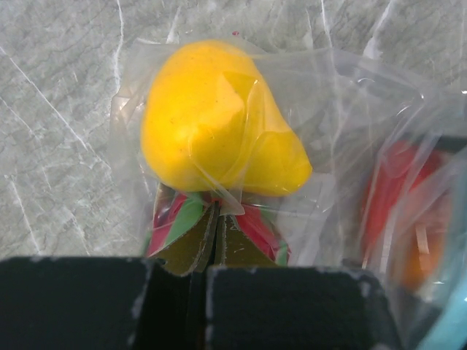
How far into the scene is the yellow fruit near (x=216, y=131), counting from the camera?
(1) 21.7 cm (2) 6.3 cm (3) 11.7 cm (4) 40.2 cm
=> 3
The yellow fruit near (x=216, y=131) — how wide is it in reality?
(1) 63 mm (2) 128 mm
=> 1
